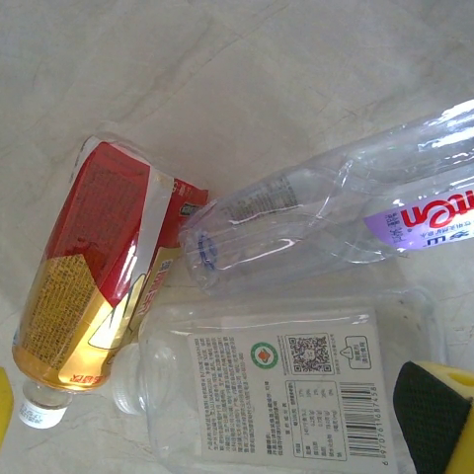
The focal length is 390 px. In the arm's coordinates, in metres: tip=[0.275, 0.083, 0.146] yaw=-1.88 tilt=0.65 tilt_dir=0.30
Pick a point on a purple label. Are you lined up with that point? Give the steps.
Purple label: pixel (399, 229)
Where the gripper would land, going straight down: (279, 329)
Offset right in the image ≈ 0.049 m
Offset up in the image ≈ 0.042 m
Image right, in the arm's axes = (cos(yaw), sin(yaw)) = (cos(-1.88), sin(-1.88)) = (-0.304, -0.953)
Image up, in the arm's axes = (-sin(yaw), cos(yaw)) = (0.953, -0.304)
Move = offset right × image right + offset up × image up = 0.049 × (-0.304, -0.953) + 0.042 × (0.953, -0.304) = (0.025, -0.059) m
Goal = tip + move = (0.275, 0.083) + (0.025, -0.059) = (0.300, 0.024) m
Length of the move = √(0.025² + (-0.059)²) = 0.064 m
Lined up (within 0.02 m)? 0.064 ≥ 0.02, so no
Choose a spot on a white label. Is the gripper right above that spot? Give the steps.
White label: pixel (280, 395)
Where the gripper would land, going straight down: (279, 329)
Offset right in the image ≈ -0.001 m
Offset up in the image ≈ -0.030 m
Image right, in the arm's axes = (cos(yaw), sin(yaw)) = (cos(-1.88), sin(-1.88)) = (-0.304, -0.953)
Image up, in the arm's axes = (-sin(yaw), cos(yaw)) = (0.953, -0.304)
Move = offset right × image right + offset up × image up = -0.001 × (-0.304, -0.953) + (-0.030) × (0.953, -0.304) = (-0.028, 0.010) m
Goal = tip + move = (0.275, 0.083) + (-0.028, 0.010) = (0.247, 0.093) m
Length of the move = √((-0.028)² + 0.010²) = 0.030 m
Lined up (within 0.02 m)? 0.030 ≥ 0.02, so no
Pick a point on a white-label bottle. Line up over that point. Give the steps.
White-label bottle: pixel (201, 425)
Where the gripper would land, going straight down: (279, 329)
Offset right in the image ≈ -0.039 m
Offset up in the image ≈ -0.048 m
Image right, in the arm's axes = (cos(yaw), sin(yaw)) = (cos(-1.88), sin(-1.88)) = (-0.304, -0.953)
Image up, in the arm's axes = (-sin(yaw), cos(yaw)) = (0.953, -0.304)
Move = offset right × image right + offset up × image up = -0.039 × (-0.304, -0.953) + (-0.048) × (0.953, -0.304) = (-0.034, 0.052) m
Goal = tip + move = (0.275, 0.083) + (-0.034, 0.052) = (0.241, 0.135) m
Length of the move = √((-0.034)² + 0.052²) = 0.062 m
Lined up before the move (within 0.02 m)? 0.062 ≥ 0.02, so no
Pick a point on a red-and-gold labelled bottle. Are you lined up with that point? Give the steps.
Red-and-gold labelled bottle: pixel (98, 296)
Where the gripper would land, going straight down: (279, 329)
Offset right in the image ≈ -0.092 m
Offset up in the image ≈ 0.013 m
Image right, in the arm's axes = (cos(yaw), sin(yaw)) = (cos(-1.88), sin(-1.88)) = (-0.304, -0.953)
Image up, in the arm's axes = (-sin(yaw), cos(yaw)) = (0.953, -0.304)
Move = offset right × image right + offset up × image up = -0.092 × (-0.304, -0.953) + 0.013 × (0.953, -0.304) = (0.040, 0.084) m
Goal = tip + move = (0.275, 0.083) + (0.040, 0.084) = (0.315, 0.167) m
Length of the move = √(0.040² + 0.084²) = 0.093 m
Lined up (within 0.02 m)? 0.093 ≥ 0.02, so no
